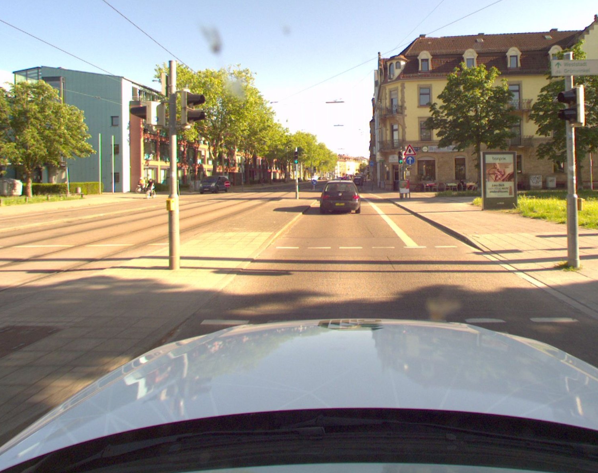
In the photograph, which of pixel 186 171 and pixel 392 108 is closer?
pixel 392 108

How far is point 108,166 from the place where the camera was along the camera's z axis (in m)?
46.8

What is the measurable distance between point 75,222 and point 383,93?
3574 centimetres

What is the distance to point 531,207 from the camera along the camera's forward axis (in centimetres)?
1364

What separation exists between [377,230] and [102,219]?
11517 millimetres

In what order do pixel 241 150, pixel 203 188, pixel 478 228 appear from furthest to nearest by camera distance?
1. pixel 241 150
2. pixel 203 188
3. pixel 478 228

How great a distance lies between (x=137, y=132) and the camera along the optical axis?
4689 cm

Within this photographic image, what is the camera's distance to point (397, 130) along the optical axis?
127 ft

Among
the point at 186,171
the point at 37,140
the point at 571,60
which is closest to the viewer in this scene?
the point at 571,60

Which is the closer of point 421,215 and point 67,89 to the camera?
point 421,215

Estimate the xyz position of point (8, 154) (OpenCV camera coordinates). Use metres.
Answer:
(-19.67, -5.75, 28.63)

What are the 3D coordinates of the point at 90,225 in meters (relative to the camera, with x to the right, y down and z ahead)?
(-7.04, -0.47, 14.41)

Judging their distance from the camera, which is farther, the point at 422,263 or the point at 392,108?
the point at 392,108

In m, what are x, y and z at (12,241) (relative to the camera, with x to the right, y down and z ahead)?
(-7.23, 0.03, 11.07)

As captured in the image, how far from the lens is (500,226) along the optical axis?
34.3 feet

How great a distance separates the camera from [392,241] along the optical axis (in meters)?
9.26

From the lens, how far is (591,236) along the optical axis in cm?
818

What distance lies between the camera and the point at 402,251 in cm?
805

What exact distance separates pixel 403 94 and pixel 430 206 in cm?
2350

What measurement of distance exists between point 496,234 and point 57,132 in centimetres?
3215

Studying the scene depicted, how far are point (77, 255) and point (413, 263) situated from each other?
6842mm

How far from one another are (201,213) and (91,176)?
35655 mm

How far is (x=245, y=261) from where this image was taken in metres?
7.44
